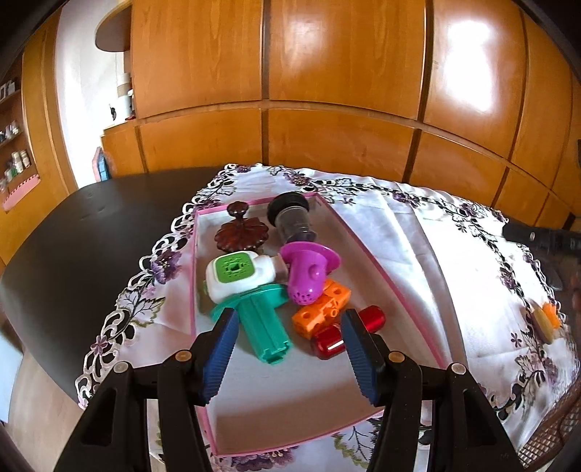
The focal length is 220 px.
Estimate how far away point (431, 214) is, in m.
0.38
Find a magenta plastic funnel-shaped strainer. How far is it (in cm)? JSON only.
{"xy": [307, 272], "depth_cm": 18.6}
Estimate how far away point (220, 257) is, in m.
0.21
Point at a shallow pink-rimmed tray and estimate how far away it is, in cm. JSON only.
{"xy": [377, 270], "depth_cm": 22.0}
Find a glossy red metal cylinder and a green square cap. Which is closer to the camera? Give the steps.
Glossy red metal cylinder: at (328, 343), depth: about 16.5 cm
Green square cap: at (236, 276), depth: about 19.0 cm
Comparison: 16.5 < 19.0
Closer to the camera: glossy red metal cylinder
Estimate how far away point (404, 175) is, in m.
0.52
